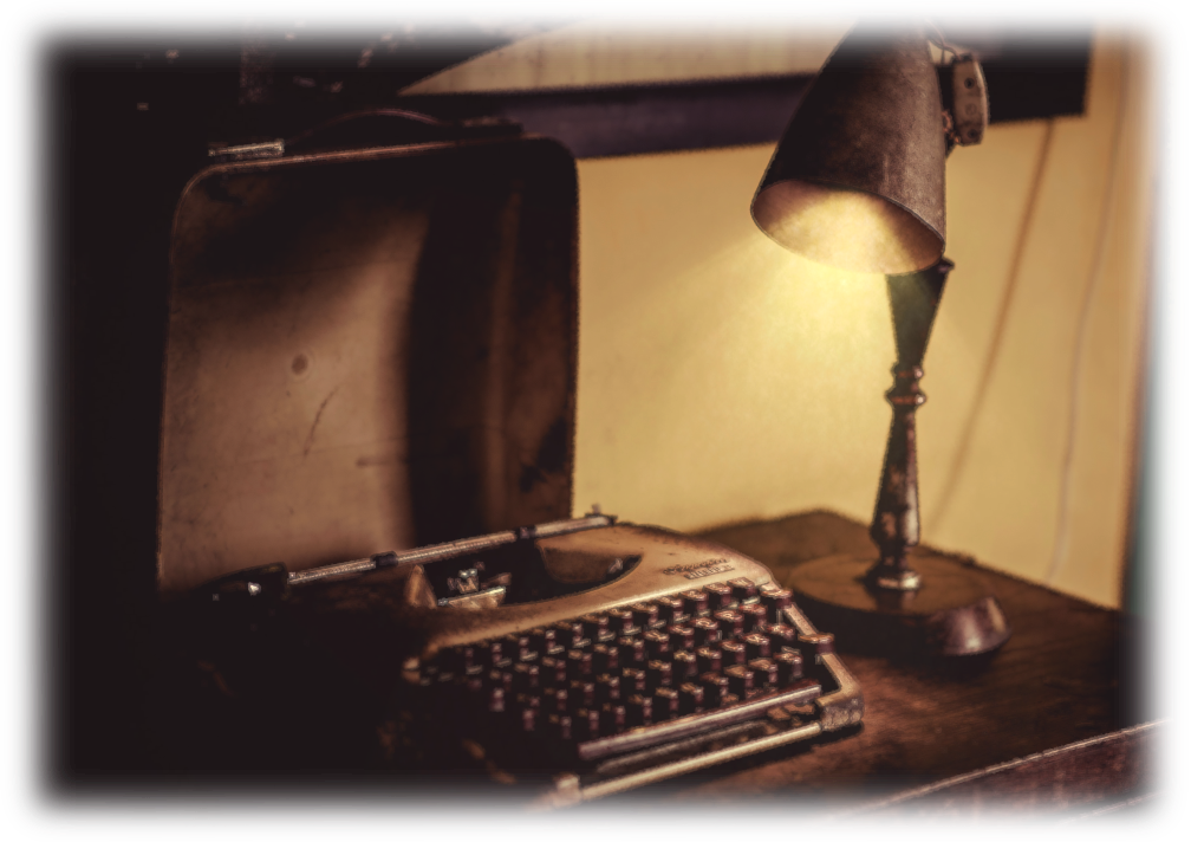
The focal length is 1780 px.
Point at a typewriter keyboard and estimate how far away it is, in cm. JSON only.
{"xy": [631, 682], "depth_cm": 103.8}
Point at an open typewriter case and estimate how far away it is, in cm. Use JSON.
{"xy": [397, 446], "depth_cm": 120.4}
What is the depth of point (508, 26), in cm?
118.4
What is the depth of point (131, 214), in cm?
106.8
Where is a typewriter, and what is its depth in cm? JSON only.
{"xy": [589, 656], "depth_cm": 103.8}
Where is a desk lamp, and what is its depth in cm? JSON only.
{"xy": [891, 233], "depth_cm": 112.7}
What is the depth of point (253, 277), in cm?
111.1
